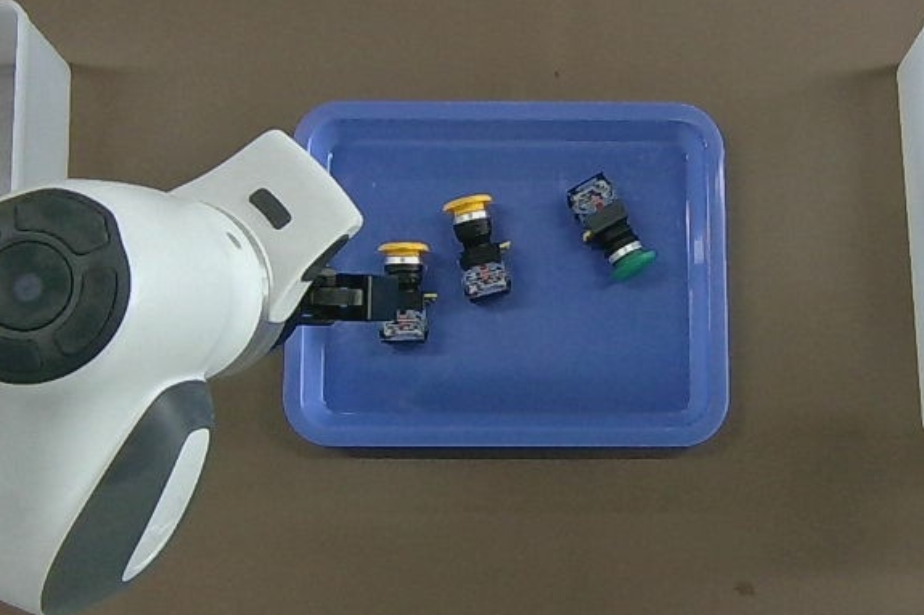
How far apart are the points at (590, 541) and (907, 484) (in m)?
0.252
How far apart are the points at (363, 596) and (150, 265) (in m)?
0.505
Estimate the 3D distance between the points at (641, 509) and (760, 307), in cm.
18.7
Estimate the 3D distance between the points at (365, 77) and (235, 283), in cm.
42.0
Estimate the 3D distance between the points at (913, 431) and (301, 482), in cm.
48.0
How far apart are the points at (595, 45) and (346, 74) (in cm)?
20.5
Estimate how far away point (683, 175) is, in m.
0.886
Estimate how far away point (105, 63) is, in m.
0.896
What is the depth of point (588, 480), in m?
0.858
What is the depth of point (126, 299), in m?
0.400
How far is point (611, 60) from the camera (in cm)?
90.2
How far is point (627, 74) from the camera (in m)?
0.900
